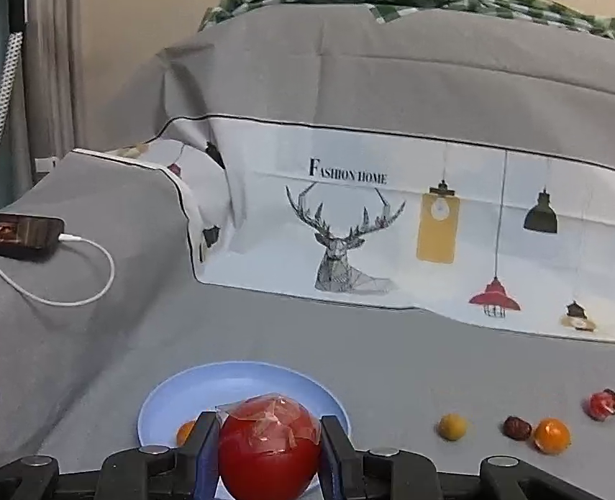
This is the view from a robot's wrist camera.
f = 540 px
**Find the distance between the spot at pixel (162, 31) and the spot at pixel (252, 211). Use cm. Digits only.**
53.2

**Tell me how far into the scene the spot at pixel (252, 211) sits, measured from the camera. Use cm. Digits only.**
87.0

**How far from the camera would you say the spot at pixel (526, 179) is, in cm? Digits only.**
80.9

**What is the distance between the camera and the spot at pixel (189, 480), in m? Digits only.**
0.095

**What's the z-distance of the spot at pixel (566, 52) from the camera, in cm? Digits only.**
78.2

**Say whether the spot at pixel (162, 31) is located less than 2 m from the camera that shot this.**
Yes.

